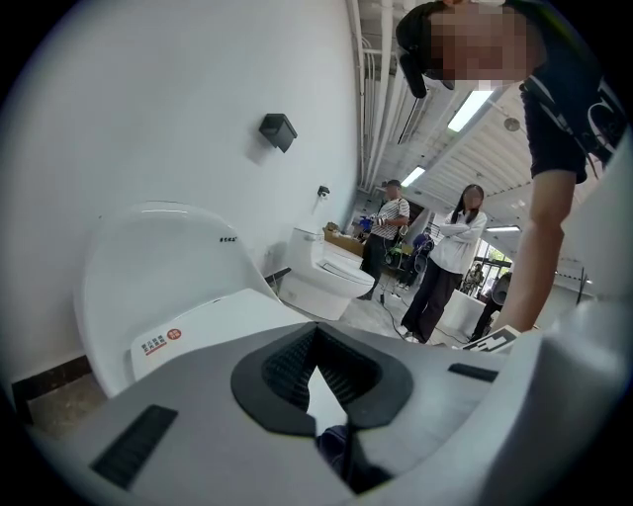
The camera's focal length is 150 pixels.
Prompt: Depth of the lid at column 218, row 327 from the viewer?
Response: 8.4 in

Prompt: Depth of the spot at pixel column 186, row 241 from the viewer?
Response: 9.3 in

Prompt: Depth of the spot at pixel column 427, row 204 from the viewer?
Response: 159.5 in

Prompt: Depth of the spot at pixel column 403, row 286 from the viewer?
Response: 115.9 in

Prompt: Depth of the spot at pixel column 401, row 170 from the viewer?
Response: 134.7 in

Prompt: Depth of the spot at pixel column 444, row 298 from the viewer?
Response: 40.7 in

